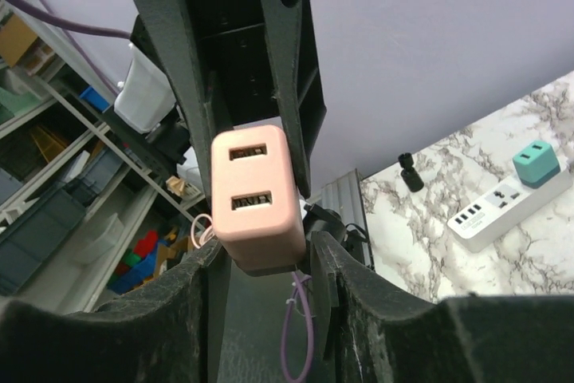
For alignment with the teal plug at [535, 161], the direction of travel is right.
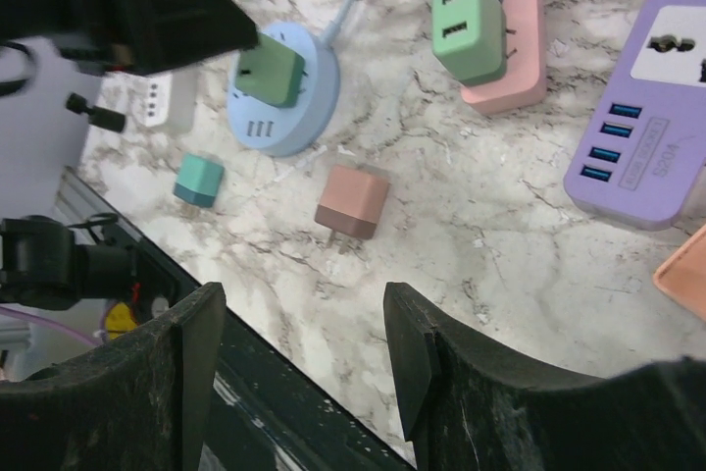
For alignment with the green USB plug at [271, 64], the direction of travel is left.
